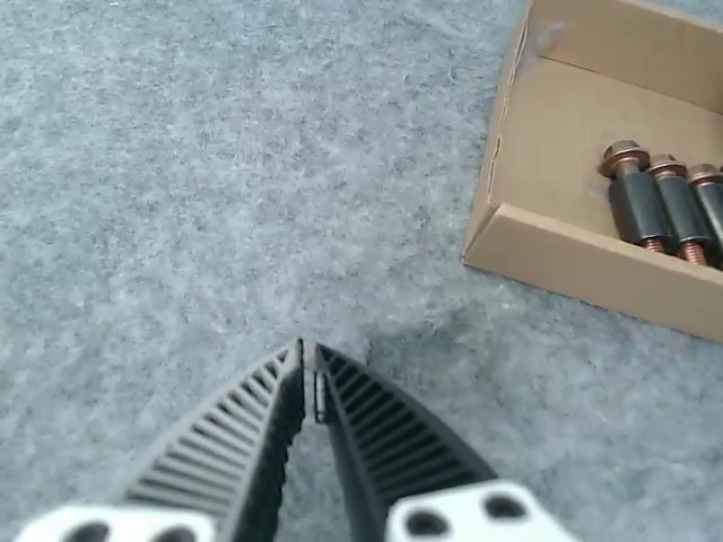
Prompt: Ranking the spot at <615, 331> and the spot at <548, 490> by distance from the camera, which comes out farther?
Response: That would be the spot at <615, 331>.

Prompt: The spot at <306, 87> further away than the spot at <586, 439>? Yes or no?
Response: Yes.

Prompt: Can you tell how far the spot at <419, 456> is from the camera?
Response: The camera is 9.1 centimeters from the spot at <419, 456>.

Prompt: Check whether the distance from the camera to the spot at <285, 367> exceeds 20 centimeters. Yes or no?
Response: No.

Prompt: Along the viewing direction, how far away is the spot at <40, 42>?
Response: 22.5 centimeters, roughly.

